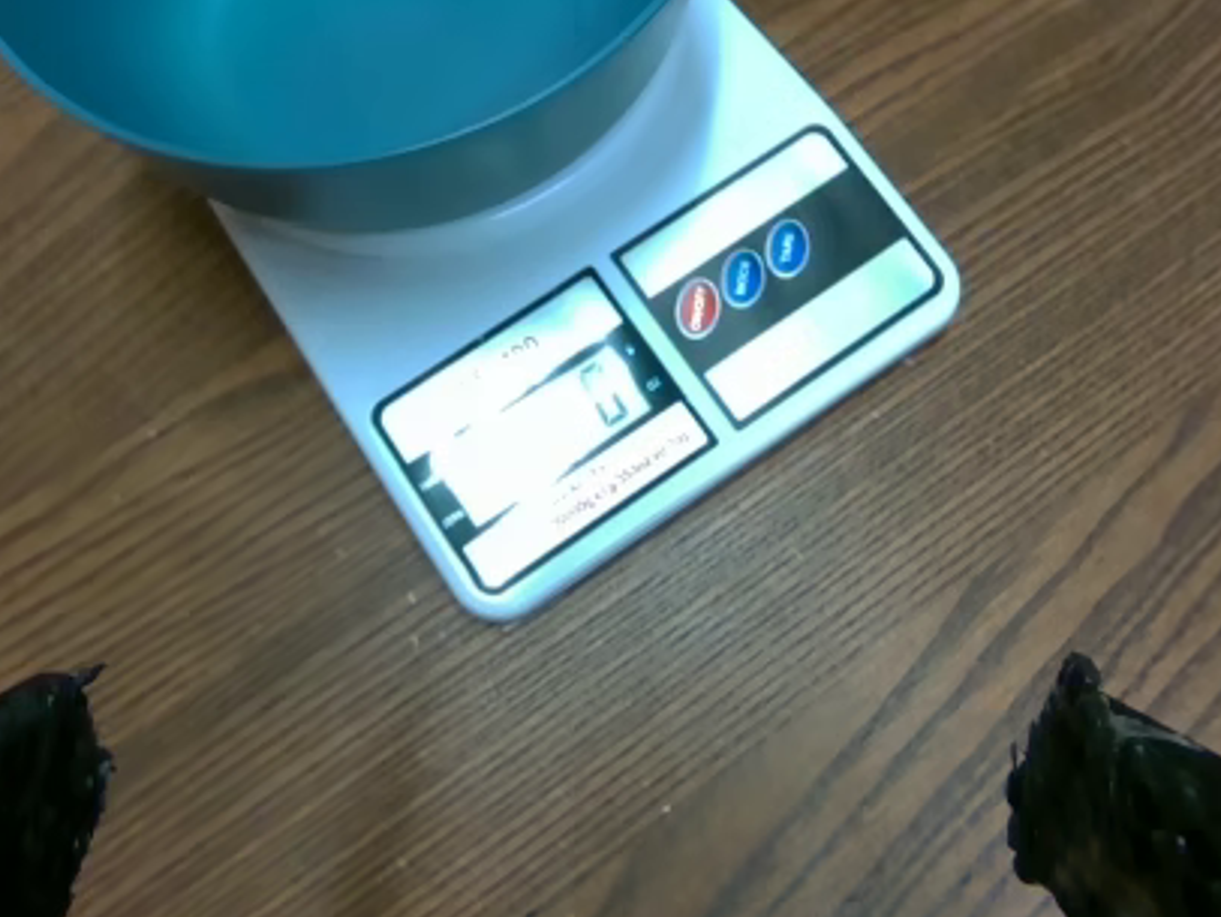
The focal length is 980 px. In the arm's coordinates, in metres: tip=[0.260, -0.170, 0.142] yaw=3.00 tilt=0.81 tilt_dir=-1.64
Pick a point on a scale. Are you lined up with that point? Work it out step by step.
Scale: at (578, 344)
Where the gripper would land if lowered vertically: (619, 741)
Gap right in the picture ≈ -0.009 m
Gap up in the picture ≈ 0.095 m
Picture right, in the arm's axes = (cos(yaw), sin(yaw)) = (cos(3.00), sin(3.00)) = (-0.990, 0.141)
Picture up, in the arm's axes = (-sin(yaw), cos(yaw)) = (-0.141, -0.990)
Move = gap right × picture right + gap up × picture up = -0.009 × (-0.990, 0.141) + 0.095 × (-0.141, -0.990) = (-0.004, -0.095) m
New position = tip + move = (0.260, -0.170) + (-0.004, -0.095) = (0.256, -0.265) m
Distance to move = √((-0.004)² + (-0.095)²) = 0.095 m
Lined up (within 0.02 m)? 0.095 ≥ 0.02, so no
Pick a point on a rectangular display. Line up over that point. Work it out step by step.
Rectangular display: at (545, 428)
Where the gripper would land if lowered vertically: (619, 741)
Gap right in the picture ≈ -0.018 m
Gap up in the picture ≈ 0.073 m
Picture right, in the arm's axes = (cos(yaw), sin(yaw)) = (cos(3.00), sin(3.00)) = (-0.990, 0.141)
Picture up, in the arm's axes = (-sin(yaw), cos(yaw)) = (-0.141, -0.990)
Move = gap right × picture right + gap up × picture up = -0.018 × (-0.990, 0.141) + 0.073 × (-0.141, -0.990) = (0.008, -0.075) m
New position = tip + move = (0.260, -0.170) + (0.008, -0.075) = (0.268, -0.245) m
Distance to move = √(0.008² + (-0.075)²) = 0.075 m
Lined up already (within 0.02 m)? 0.075 ≥ 0.02, so no
